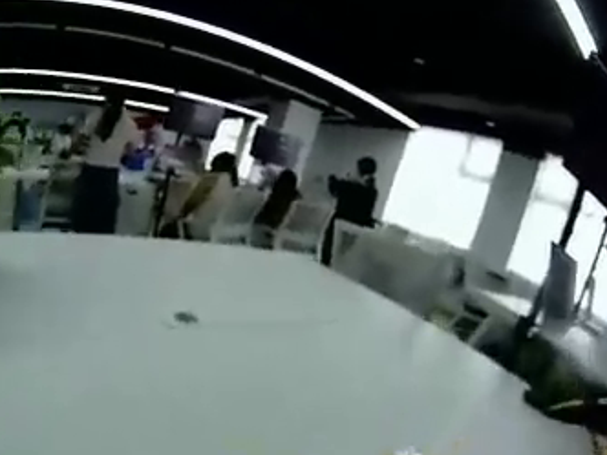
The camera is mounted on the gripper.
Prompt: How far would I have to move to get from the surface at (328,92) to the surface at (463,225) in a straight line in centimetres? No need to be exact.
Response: 293

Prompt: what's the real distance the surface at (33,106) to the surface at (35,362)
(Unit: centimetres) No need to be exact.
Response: 665

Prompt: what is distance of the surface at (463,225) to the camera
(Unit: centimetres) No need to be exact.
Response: 501

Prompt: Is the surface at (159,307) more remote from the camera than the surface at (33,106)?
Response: no

